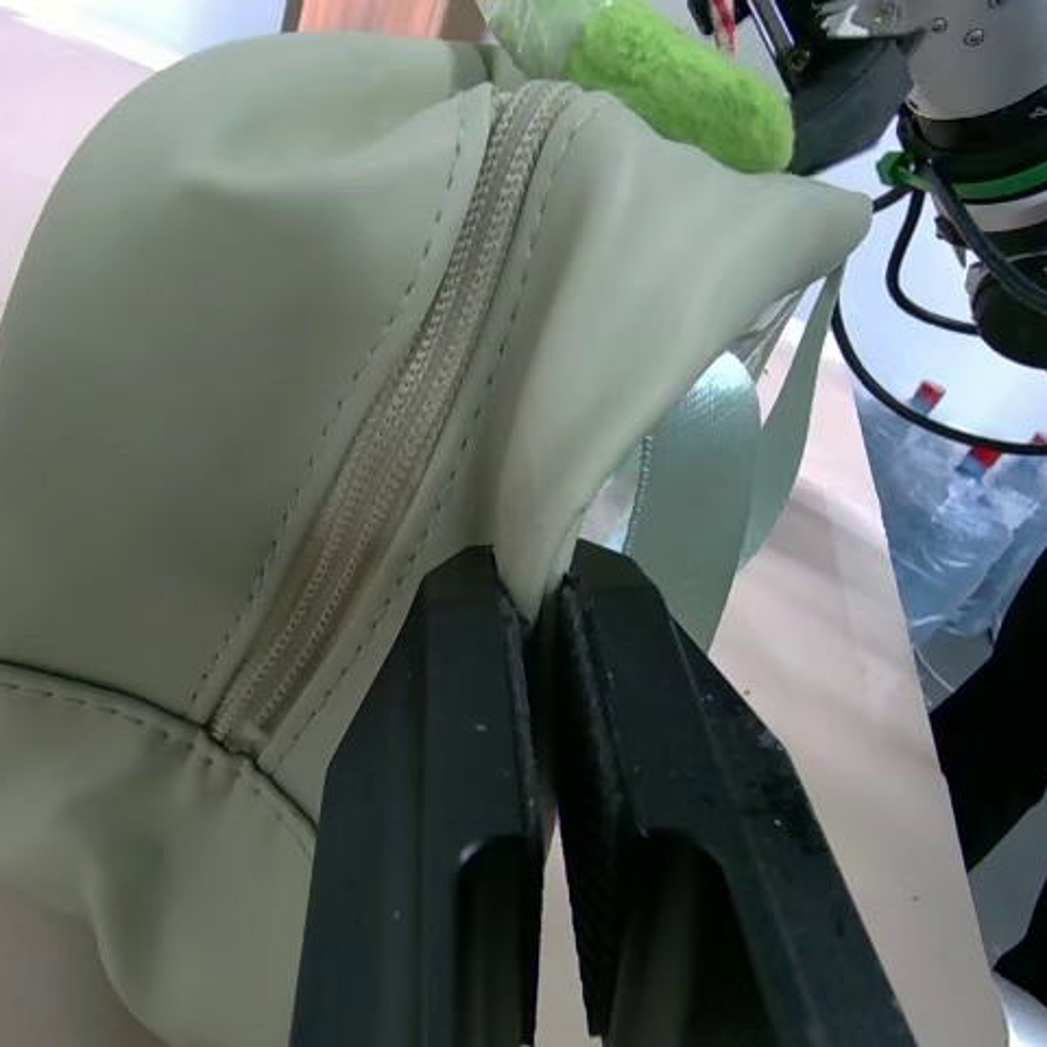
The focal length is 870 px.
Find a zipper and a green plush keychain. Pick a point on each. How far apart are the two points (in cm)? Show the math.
Zipper: pixel (367, 502), depth ~ 10.1 cm
Green plush keychain: pixel (620, 49), depth ~ 12.0 cm
Difference across the image ~ 7.3 cm
Depth difference = 12.0 - 10.1 = 1.9 cm
Straight-line distance = sqrt(difference across the image**2 + depth difference**2) = sqrt(7.3**2 + 1.9**2) = 7.5 cm
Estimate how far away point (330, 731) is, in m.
0.104
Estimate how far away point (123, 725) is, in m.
0.112
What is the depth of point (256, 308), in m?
0.100
